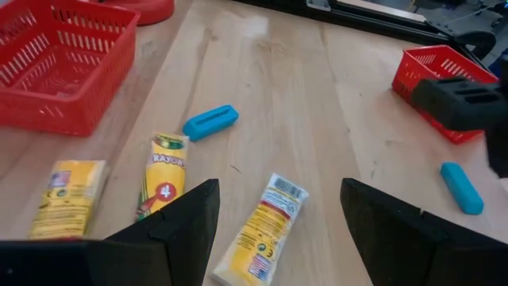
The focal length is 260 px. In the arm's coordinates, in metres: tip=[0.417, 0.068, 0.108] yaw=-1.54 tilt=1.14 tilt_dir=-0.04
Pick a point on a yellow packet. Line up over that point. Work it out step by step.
Yellow packet: at (266, 226)
Going straight down, the gripper lands at: (248, 264)
Gap right in the picture ≈ 0.012 m
Gap up in the picture ≈ 0.027 m
Picture right, in the arm's axes = (cos(yaw), sin(yaw)) = (cos(-1.54), sin(-1.54)) = (0.031, -1.000)
Picture up, in the arm's axes = (-sin(yaw), cos(yaw)) = (1.000, 0.031)
Move = gap right × picture right + gap up × picture up = 0.012 × (0.031, -1.000) + 0.027 × (1.000, 0.031) = (0.027, -0.011) m
Target = tip + move = (0.417, 0.068) + (0.027, -0.011) = (0.444, 0.057) m
Length of the move = √(0.027² + (-0.011)²) = 0.029 m
Lined up before the move (within 0.02 m)? 0.029 ≥ 0.02, so no
